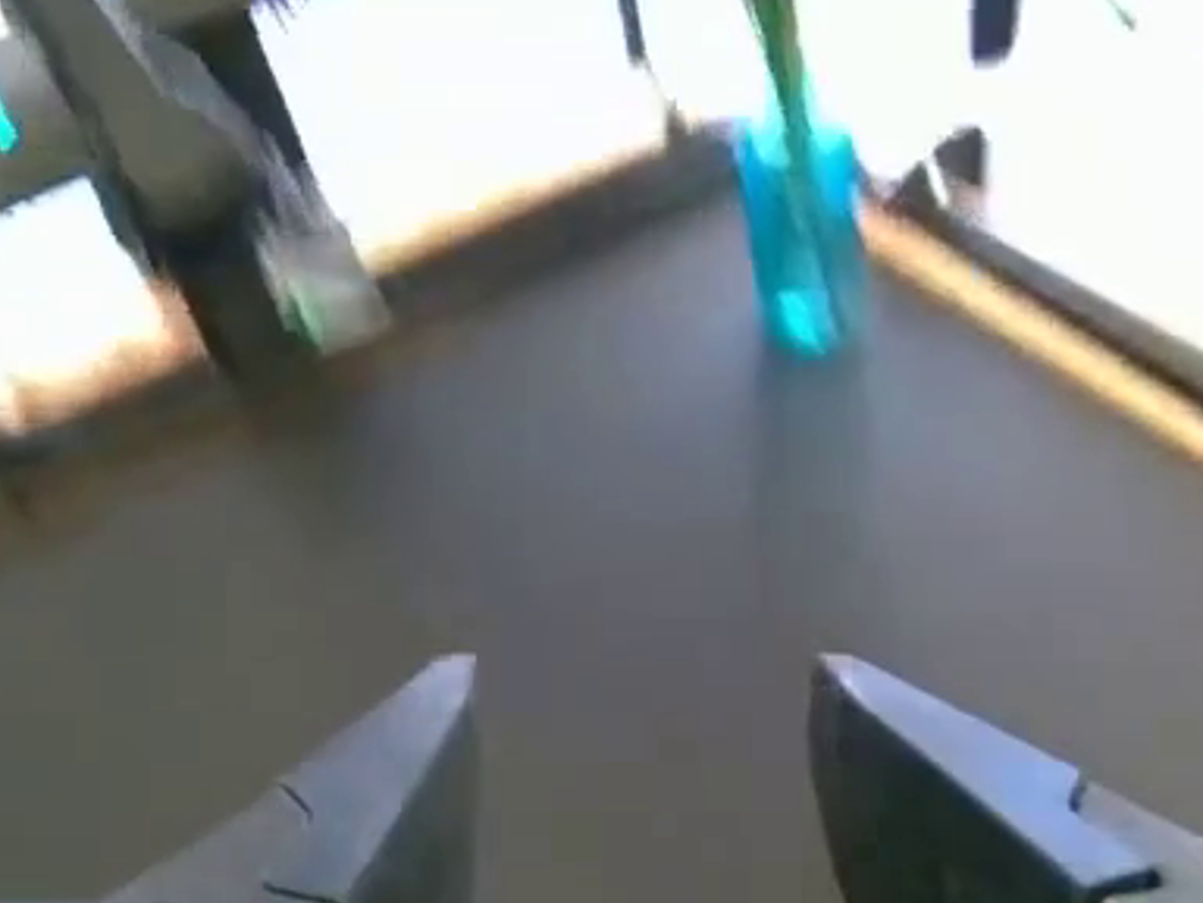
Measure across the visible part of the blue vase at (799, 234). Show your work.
Actual size ≈ 5.4 cm
Opposite edges: (749, 241), (858, 226)
Size in the image = √((858 − 749)² + (241 − 226)²) = 110 px
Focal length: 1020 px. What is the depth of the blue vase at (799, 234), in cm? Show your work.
Depth = focal length × actual size ÷ size in the image = 1020 × 5.4 ÷ 110 = 50.1 cm
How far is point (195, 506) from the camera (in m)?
0.550
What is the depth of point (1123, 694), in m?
0.356
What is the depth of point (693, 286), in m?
0.591
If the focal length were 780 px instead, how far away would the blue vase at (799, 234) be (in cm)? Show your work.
Depth = focal length × actual size ÷ size in the image = 780 × 5.4 ÷ 110 = 38.3 cm
